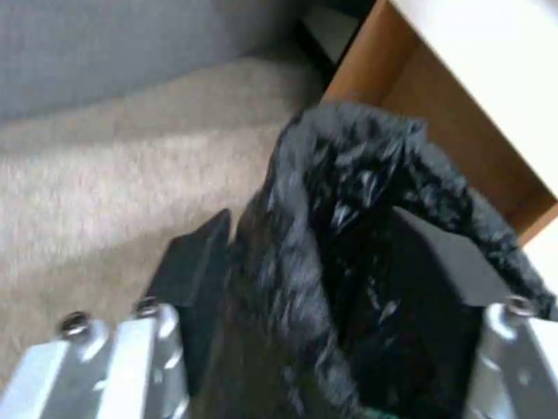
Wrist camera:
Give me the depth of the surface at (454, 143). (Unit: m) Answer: 0.844
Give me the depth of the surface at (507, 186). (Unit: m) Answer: 0.780
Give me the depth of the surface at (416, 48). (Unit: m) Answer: 0.862
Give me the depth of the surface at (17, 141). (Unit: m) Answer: 0.390
